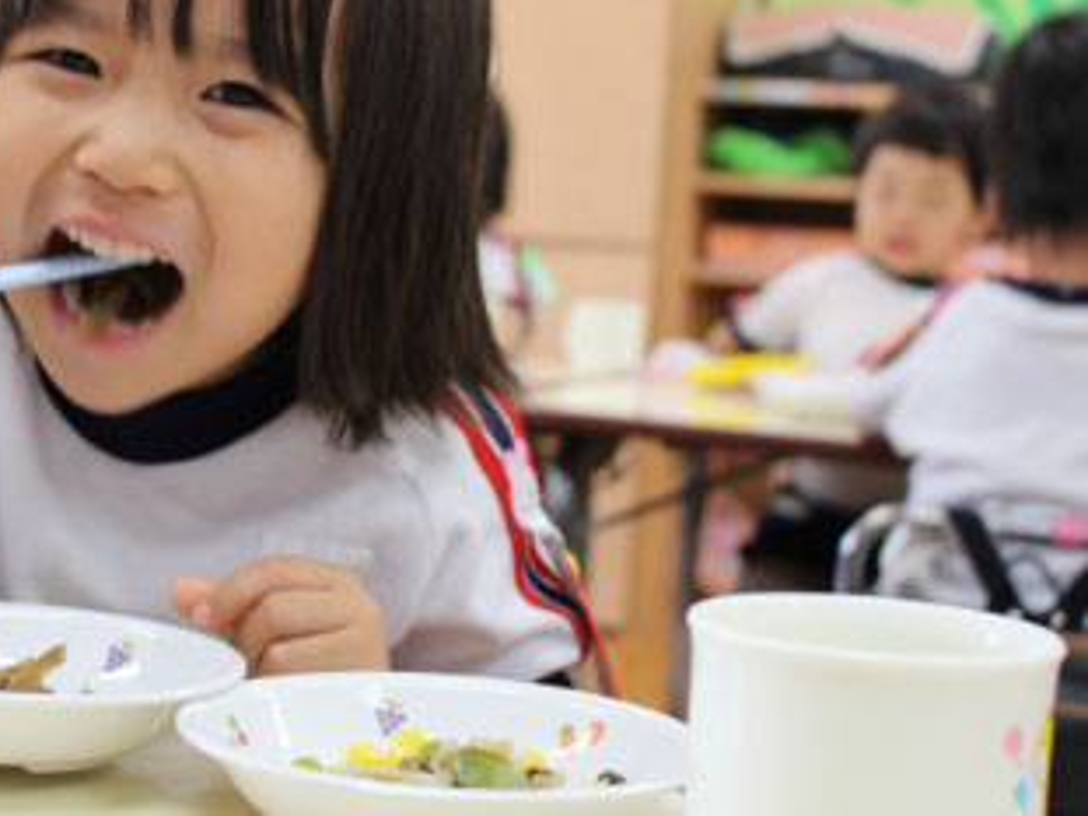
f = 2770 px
**Need to know the nearer one: the child in background near 862,306 or the navy blue collar near 194,411.**
navy blue collar

**What's the minimum gripper opening that fits around the white shirt on background child near 834,344, in m? Roughly is fine. Digits only.**
0.3

**Camera-wise, the food in bowl near 453,765 or the white shirt on background child near 834,344, which is closer?**
food in bowl

**What's the real length of the food in bowl near 453,765, longest dimension, in m? Roughly is fine. Digits only.**
0.1

